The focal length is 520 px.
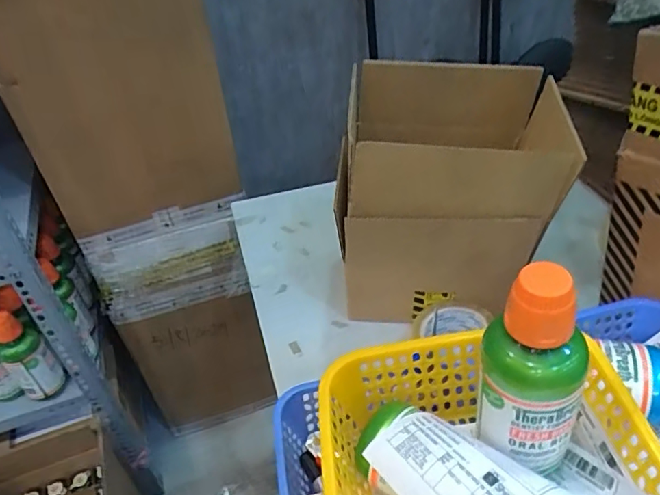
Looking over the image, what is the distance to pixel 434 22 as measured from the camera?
1.18 m

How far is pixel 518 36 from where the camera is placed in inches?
48.07

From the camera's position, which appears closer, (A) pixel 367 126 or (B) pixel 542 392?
(B) pixel 542 392

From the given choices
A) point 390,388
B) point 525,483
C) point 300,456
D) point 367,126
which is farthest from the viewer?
point 367,126

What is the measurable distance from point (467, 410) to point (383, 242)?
0.605 ft

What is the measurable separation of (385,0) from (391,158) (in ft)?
2.38

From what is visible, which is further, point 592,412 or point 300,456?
point 300,456

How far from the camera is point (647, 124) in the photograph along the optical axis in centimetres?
47.7

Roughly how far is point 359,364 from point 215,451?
102.3 cm

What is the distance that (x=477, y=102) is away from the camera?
0.61 meters

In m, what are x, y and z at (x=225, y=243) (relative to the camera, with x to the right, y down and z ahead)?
(-0.195, -0.008, 0.975)

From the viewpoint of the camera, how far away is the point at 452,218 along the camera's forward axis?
1.690 feet

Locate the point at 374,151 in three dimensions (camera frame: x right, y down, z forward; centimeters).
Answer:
(3.9, -8.4, 45.7)

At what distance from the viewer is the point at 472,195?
496 mm

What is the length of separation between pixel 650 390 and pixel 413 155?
277 millimetres

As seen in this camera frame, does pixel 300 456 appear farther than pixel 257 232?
No

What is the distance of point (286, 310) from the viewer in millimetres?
683

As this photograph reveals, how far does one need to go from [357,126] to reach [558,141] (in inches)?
8.88

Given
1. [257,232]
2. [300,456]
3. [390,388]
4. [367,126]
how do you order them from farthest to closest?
[257,232] > [367,126] > [300,456] > [390,388]

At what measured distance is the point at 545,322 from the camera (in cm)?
30.9

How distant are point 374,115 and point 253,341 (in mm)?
668

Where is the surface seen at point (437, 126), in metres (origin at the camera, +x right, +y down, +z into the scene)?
(0.131, -0.147, 0.635)

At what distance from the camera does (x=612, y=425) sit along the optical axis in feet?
1.25
